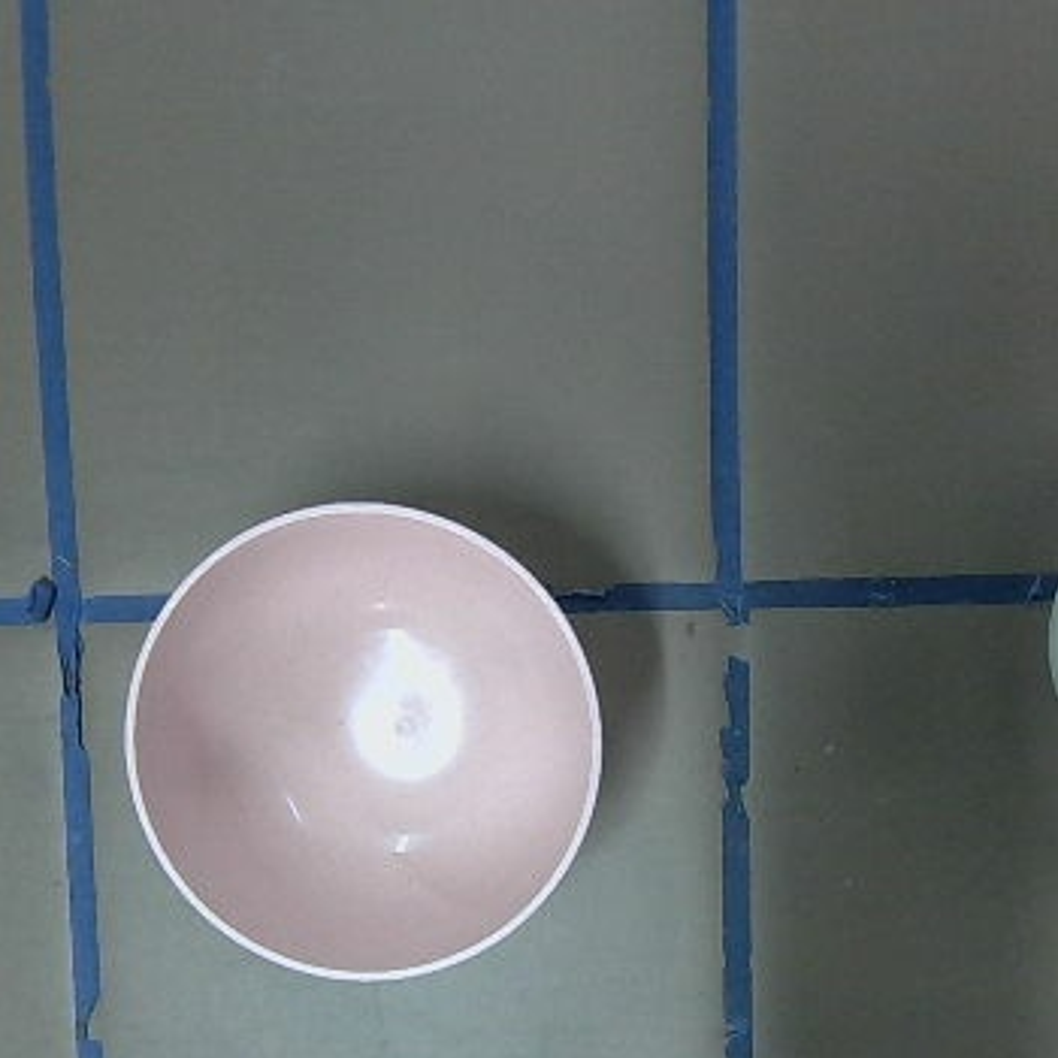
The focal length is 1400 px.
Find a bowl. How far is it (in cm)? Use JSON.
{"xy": [367, 739], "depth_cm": 49.6}
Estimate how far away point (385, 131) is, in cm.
48.4
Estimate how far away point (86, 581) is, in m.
0.50
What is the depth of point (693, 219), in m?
0.48
